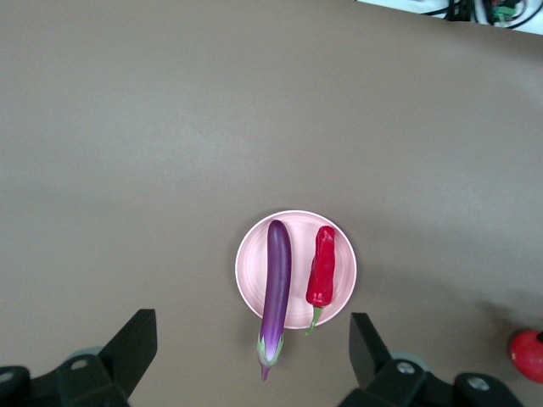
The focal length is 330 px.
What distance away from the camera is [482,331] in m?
0.554

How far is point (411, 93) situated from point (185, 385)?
25.25 inches

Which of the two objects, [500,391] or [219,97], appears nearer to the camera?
[500,391]

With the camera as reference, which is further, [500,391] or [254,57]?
[254,57]

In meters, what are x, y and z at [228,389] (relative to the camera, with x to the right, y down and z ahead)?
(-0.082, 0.329, 0.589)

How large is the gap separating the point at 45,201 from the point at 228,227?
1.093ft

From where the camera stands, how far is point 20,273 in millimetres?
594

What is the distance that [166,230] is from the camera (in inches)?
22.56

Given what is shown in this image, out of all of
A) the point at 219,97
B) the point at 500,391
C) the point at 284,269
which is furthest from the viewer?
the point at 219,97

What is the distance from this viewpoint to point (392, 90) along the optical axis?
0.533 meters

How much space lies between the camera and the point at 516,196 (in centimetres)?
53.5

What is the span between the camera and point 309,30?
0.534m

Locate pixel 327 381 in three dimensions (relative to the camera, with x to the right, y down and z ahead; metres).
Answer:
(0.095, 0.307, 0.577)

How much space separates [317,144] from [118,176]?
34.8cm

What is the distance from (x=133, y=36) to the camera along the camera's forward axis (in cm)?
55.0

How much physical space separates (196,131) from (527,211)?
56.5cm

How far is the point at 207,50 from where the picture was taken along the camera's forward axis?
54.5cm

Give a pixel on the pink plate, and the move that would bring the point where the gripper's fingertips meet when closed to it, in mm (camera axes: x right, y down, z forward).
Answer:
(337,252), offset (117, 14, 390)
